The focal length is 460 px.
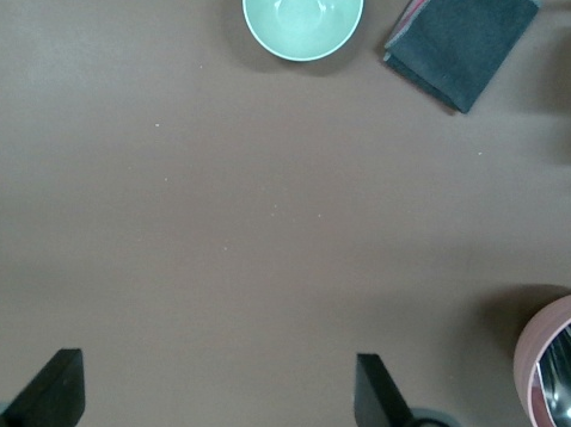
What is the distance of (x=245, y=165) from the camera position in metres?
0.532

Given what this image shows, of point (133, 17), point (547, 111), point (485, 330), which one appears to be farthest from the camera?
point (485, 330)

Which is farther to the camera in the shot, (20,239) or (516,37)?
(20,239)

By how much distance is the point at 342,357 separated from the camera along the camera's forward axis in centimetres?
57.9

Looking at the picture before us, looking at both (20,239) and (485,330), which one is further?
(485,330)

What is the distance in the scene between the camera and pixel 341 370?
582mm

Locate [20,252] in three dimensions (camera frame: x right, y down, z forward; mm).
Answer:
(-322, 48, 542)

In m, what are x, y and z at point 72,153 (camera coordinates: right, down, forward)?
(-0.249, -0.070, 0.522)

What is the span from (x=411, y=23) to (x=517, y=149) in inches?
7.49

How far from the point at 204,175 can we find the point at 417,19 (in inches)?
11.30

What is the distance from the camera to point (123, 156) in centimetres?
52.5

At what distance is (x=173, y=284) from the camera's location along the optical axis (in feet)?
1.822

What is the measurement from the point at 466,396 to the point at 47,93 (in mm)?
623

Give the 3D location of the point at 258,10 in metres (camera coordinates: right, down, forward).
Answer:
(-0.028, -0.215, 0.478)

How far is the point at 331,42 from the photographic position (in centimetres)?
47.8

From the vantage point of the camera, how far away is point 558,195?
0.551m

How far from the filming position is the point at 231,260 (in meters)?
0.552

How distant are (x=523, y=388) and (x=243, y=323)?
0.310m

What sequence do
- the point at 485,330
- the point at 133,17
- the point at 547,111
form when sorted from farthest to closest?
the point at 485,330 > the point at 547,111 > the point at 133,17

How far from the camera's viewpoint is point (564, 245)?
56.2cm

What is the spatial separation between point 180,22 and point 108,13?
0.083 metres

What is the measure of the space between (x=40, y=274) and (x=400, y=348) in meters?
0.450

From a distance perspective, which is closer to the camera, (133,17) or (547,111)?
(133,17)
